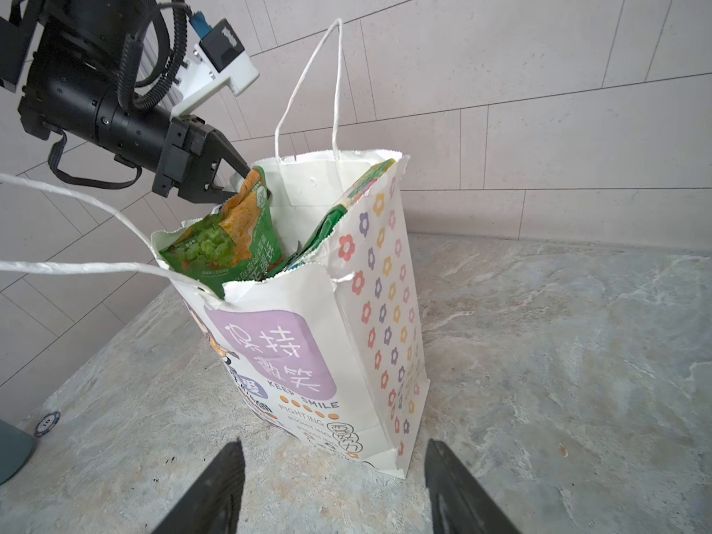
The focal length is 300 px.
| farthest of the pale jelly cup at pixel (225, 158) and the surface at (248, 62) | Not found. |
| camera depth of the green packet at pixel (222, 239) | 25.0 centimetres. |
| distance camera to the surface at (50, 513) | 34.4 centimetres. |
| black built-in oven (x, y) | Can't see any black built-in oven. |
